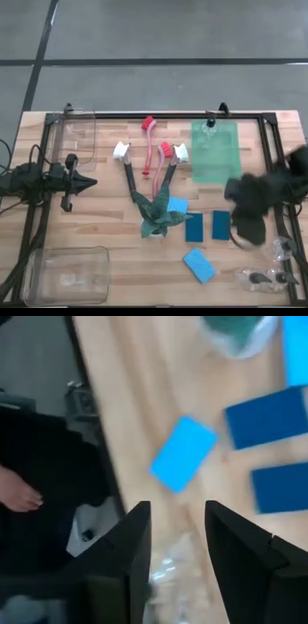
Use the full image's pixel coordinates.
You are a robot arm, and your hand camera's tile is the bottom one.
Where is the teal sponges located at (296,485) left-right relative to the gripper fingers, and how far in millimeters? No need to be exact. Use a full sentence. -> Taken left-right from the claw, the teal sponges located at (296,485) are located 176mm to the right.
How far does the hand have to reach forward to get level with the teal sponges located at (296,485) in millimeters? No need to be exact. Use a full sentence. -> The fingertips would draw level with the teal sponges located at (296,485) after a forward move of 249mm.
